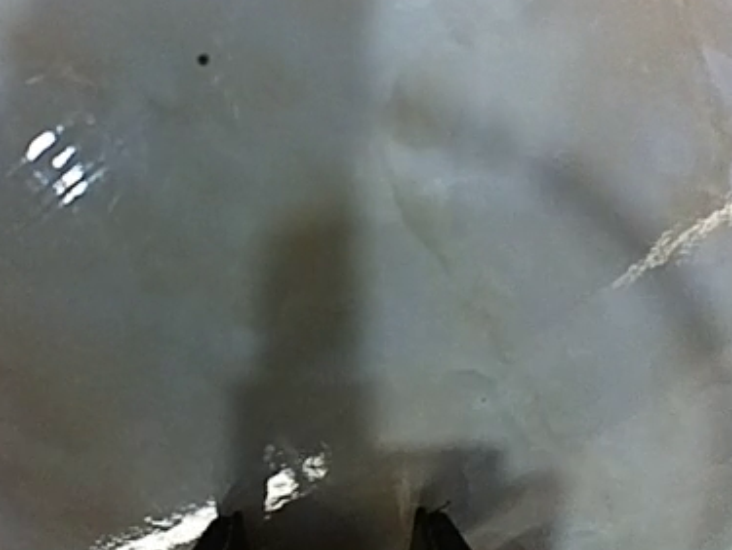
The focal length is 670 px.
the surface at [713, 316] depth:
9 centimeters
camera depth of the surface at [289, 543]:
10 centimeters
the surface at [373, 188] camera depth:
7 centimeters
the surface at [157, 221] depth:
7 centimeters
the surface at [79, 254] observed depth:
8 centimeters
